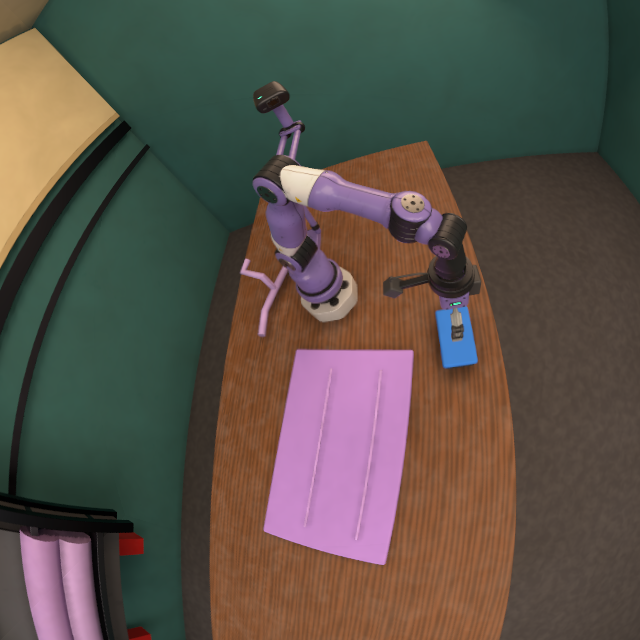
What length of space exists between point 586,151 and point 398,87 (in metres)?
1.658

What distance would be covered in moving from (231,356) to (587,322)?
1.616 metres

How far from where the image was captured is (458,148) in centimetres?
163.7

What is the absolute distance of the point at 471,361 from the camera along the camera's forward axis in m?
0.526

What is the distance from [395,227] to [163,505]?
6.483 feet

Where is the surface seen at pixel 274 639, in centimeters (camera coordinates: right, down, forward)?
(-11.6, 81.2, 39.8)

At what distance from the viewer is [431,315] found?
64.1 centimetres

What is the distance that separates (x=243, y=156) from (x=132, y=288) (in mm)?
1199

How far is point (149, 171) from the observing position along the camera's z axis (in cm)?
167.3

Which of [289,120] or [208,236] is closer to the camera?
[289,120]

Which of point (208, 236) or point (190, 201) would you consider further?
point (208, 236)

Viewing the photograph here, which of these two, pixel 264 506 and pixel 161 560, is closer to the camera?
pixel 264 506

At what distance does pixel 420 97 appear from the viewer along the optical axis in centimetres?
134.3

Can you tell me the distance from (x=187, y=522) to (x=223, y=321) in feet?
4.787

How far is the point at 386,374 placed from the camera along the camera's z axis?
615 mm

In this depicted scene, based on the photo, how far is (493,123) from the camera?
4.564 ft

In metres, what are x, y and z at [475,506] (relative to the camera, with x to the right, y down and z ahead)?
(0.303, 0.363, 0.422)

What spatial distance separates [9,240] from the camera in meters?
0.737

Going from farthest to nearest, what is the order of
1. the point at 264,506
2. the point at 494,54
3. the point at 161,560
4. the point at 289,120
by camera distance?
1. the point at 161,560
2. the point at 494,54
3. the point at 289,120
4. the point at 264,506

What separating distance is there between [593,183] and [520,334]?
1.421 meters

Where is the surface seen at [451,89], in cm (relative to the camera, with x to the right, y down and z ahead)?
(81.3, -142.4, 124.8)

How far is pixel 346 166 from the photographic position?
103.6cm

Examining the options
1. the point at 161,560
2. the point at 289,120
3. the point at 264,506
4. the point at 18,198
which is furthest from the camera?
the point at 161,560
